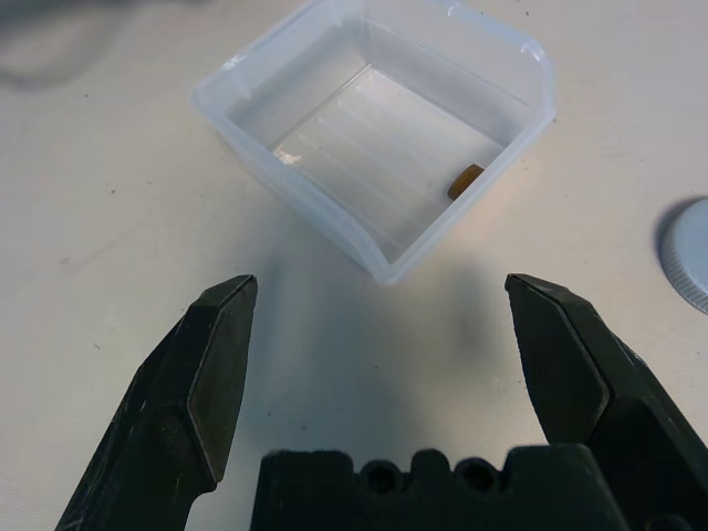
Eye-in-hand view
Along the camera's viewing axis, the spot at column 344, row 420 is 0.146 meters out.
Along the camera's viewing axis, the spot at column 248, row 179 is 0.195 meters out.
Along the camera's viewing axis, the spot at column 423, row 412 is 0.144 meters out.
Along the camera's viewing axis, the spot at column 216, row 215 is 0.189 meters out.
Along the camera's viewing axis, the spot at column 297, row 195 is 0.185 meters out.
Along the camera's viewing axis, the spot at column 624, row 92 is 0.187 meters out.
